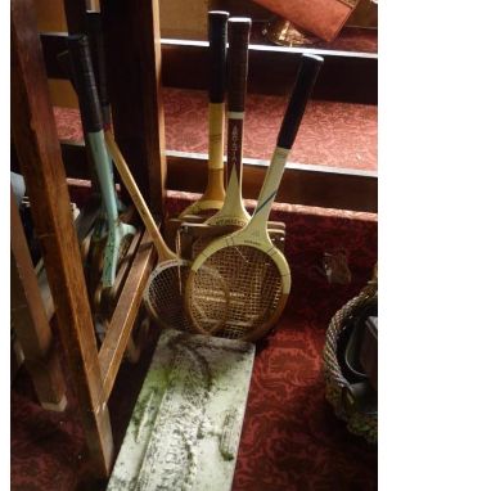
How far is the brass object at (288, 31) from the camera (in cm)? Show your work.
Opposite edges: (270, 19), (311, 45)
Real span ≈ 18.8 cm
Apparent span = √((311 - 270)² + (45 - 19)²) = 49 px
Focal length ≈ 550 px
Distance = focal length · real span / apparent span = 550 · 18.8 / 49 = 211.0 cm
